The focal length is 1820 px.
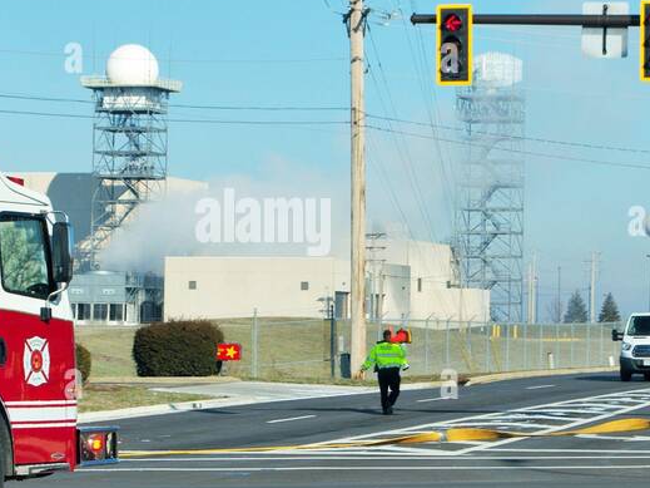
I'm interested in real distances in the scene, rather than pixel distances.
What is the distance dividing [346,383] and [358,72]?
9.58 m

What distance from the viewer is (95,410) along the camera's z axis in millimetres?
37888

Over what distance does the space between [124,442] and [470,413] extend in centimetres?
1018

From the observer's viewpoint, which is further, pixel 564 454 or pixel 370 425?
pixel 370 425

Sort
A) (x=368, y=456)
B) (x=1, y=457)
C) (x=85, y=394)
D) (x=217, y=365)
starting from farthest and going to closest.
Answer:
(x=217, y=365) → (x=85, y=394) → (x=368, y=456) → (x=1, y=457)

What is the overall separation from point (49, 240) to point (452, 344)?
6084 cm

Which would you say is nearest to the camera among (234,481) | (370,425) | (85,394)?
(234,481)

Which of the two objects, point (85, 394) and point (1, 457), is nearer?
point (1, 457)

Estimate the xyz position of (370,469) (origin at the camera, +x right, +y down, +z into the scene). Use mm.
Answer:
(586, 2936, 23635)

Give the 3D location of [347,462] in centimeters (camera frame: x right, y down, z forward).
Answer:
(31, 301, 2503)

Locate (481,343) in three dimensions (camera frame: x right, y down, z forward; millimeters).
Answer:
(6699, 4243, 78017)

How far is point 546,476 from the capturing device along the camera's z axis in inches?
884

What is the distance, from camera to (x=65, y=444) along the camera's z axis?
1618 cm

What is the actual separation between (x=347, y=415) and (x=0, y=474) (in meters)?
22.0

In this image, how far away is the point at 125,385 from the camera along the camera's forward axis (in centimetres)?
4812

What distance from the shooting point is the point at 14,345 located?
15.6 m

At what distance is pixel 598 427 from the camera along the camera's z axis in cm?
3247

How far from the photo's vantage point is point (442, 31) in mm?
27726

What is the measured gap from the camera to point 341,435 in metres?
30.8

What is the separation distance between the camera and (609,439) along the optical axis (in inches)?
1172

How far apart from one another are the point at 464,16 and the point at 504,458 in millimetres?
6747

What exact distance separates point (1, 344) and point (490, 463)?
35.3 feet
